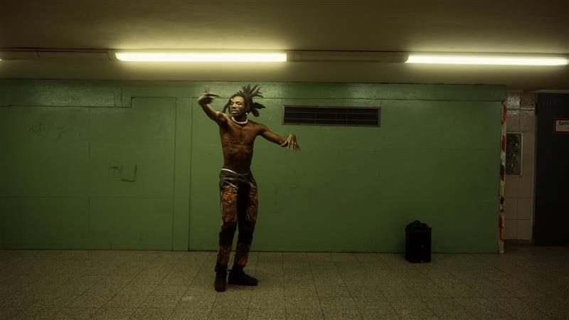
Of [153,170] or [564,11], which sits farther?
[153,170]

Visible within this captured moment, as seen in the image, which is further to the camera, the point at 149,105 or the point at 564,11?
the point at 149,105

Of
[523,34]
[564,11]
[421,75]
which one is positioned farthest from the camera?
[421,75]

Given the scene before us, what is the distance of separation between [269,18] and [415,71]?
2416 millimetres

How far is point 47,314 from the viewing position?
3.30 m

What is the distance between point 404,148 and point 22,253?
18.3 feet

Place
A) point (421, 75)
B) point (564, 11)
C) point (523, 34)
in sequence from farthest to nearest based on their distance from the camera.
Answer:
point (421, 75), point (523, 34), point (564, 11)

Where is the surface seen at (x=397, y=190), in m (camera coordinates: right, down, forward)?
(1.65, 0.45, 5.64)

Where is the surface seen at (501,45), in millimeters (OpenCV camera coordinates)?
(2161, -1139, 3854)

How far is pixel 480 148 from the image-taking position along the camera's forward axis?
18.6ft

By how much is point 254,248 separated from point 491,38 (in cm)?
392

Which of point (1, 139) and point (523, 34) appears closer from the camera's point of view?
point (523, 34)

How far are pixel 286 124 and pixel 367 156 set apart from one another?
4.18 feet

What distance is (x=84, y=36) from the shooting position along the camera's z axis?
3754 mm

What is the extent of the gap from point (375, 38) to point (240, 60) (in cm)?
154

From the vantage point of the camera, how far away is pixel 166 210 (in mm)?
5590

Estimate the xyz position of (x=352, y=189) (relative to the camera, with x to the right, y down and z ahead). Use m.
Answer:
(0.99, 0.43, 5.63)

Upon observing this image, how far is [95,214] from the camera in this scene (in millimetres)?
5566

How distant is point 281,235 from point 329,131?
1674 millimetres

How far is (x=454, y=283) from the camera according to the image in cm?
429

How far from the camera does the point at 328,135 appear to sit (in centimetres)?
563

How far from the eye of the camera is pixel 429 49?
3.99 m

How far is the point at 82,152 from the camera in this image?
18.3ft
